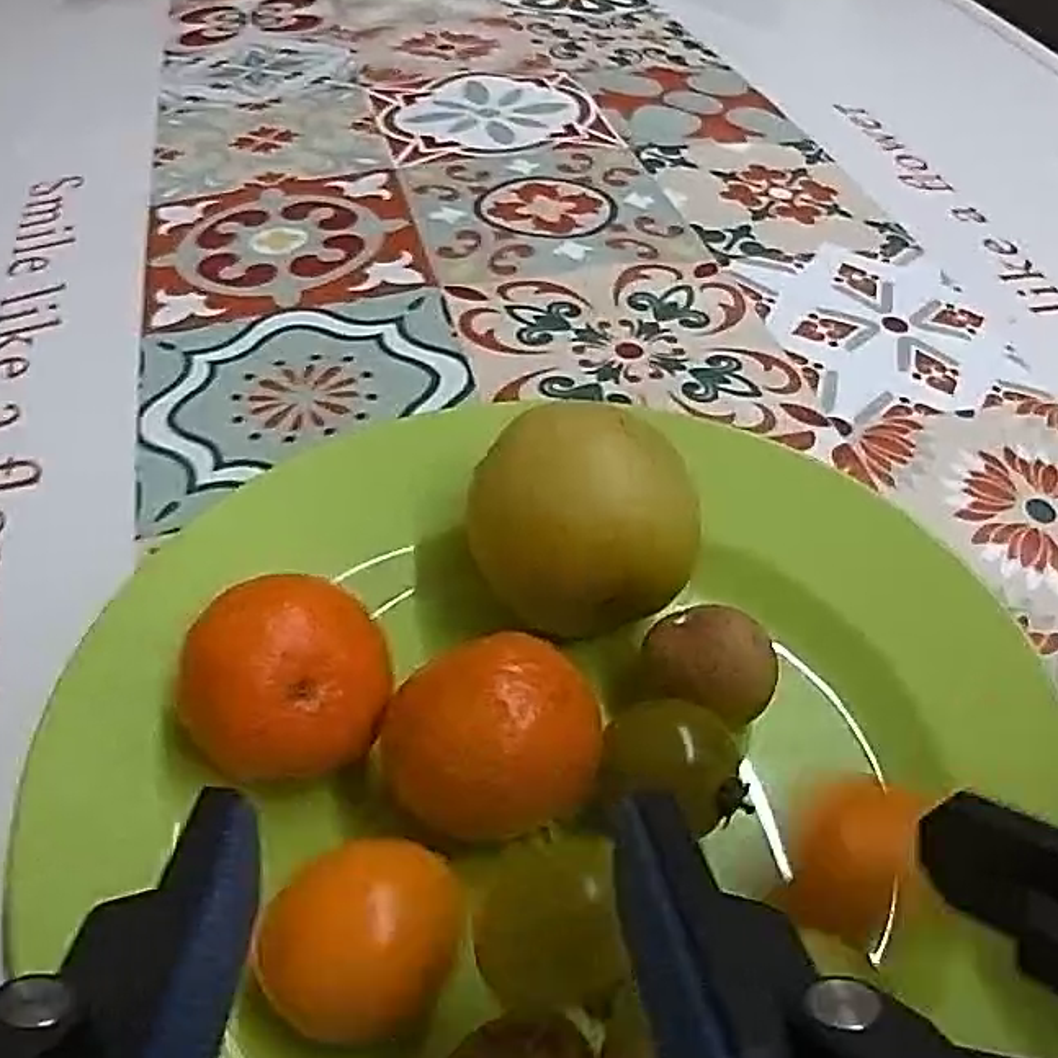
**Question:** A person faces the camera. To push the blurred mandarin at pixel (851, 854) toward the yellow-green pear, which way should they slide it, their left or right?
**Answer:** right

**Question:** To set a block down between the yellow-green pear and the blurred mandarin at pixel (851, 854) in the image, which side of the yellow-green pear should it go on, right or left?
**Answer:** right

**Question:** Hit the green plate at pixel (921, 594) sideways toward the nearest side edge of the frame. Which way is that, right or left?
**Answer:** right

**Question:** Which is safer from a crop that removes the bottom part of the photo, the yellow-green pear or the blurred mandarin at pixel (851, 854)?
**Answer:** the yellow-green pear

